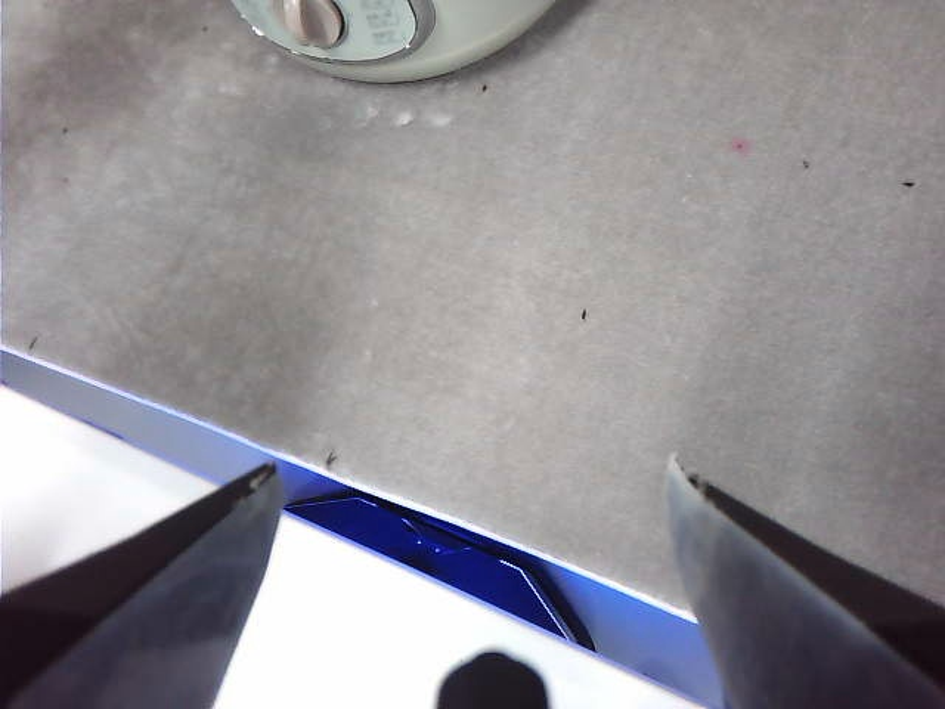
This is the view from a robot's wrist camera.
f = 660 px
[request] What forward advance puts the fingertips level with the pot at (392,33)? (in centimetres)
[reply] About 27.9 centimetres.
[request] If the gripper were to line up with the pot at (392,33), would it shift left or right?
[reply] Left!
[request] Estimate the vertical offset, in the gripper frame, from the end-effector axis to the pot at (392,33). (in centimetres)
[reply] Roughly 10.2 centimetres up.
